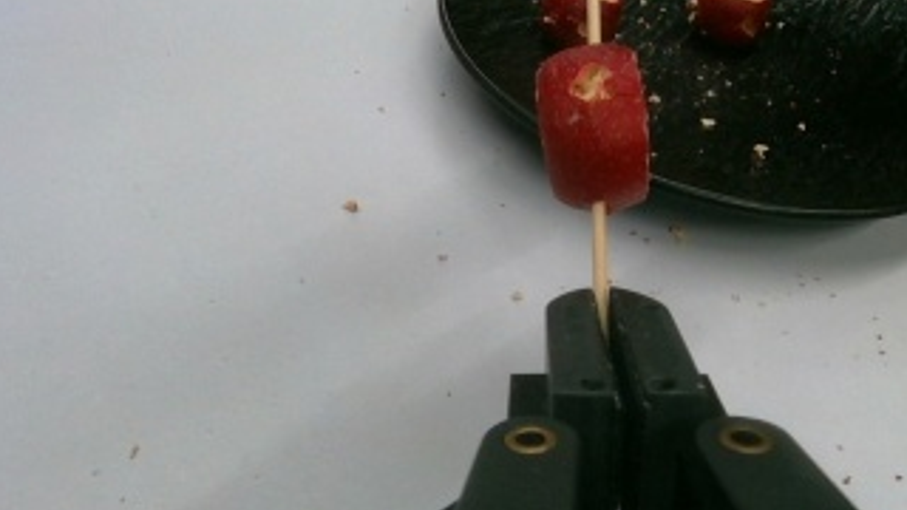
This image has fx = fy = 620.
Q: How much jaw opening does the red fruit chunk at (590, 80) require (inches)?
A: approximately 0.6 in
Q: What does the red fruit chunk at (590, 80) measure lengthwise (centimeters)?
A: approximately 2.2 cm
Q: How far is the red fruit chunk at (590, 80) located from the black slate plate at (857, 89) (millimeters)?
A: approximately 196 mm
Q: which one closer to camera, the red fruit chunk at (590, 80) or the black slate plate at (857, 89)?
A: the red fruit chunk
